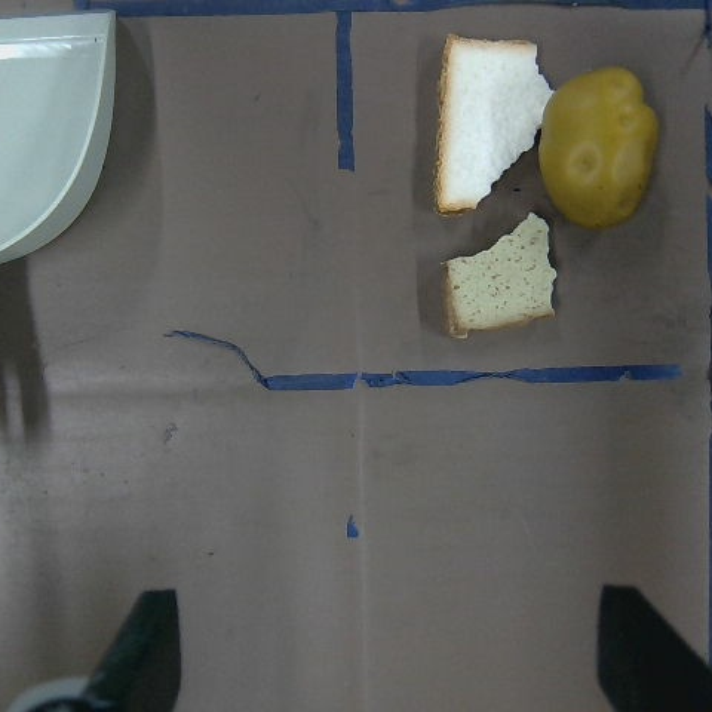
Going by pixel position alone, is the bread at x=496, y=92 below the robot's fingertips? No.
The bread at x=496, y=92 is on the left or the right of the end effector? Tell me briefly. Right!
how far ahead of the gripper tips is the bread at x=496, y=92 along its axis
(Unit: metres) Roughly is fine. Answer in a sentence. The bread at x=496, y=92 is 0.29 meters ahead.
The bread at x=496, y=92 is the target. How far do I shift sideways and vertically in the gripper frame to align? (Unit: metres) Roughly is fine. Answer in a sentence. You'd move 0.09 meters right and 0.19 meters up.
